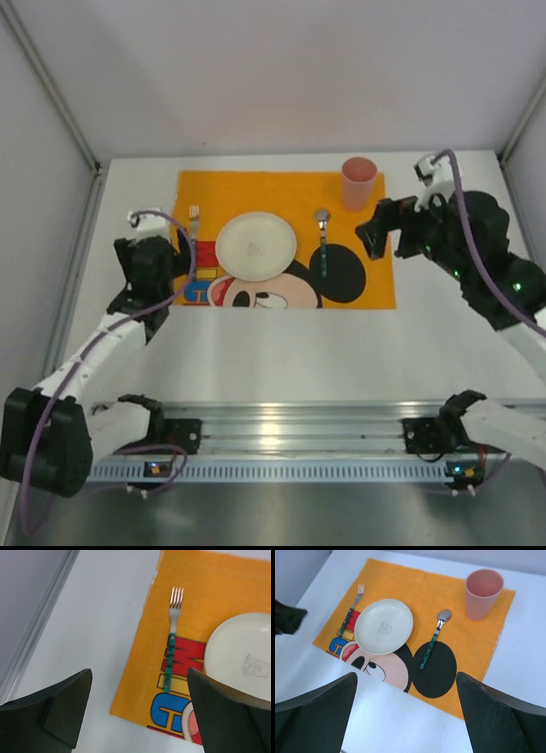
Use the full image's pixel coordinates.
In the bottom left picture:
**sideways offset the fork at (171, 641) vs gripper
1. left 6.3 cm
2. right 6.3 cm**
2

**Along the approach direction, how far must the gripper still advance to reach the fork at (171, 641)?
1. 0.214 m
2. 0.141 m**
2

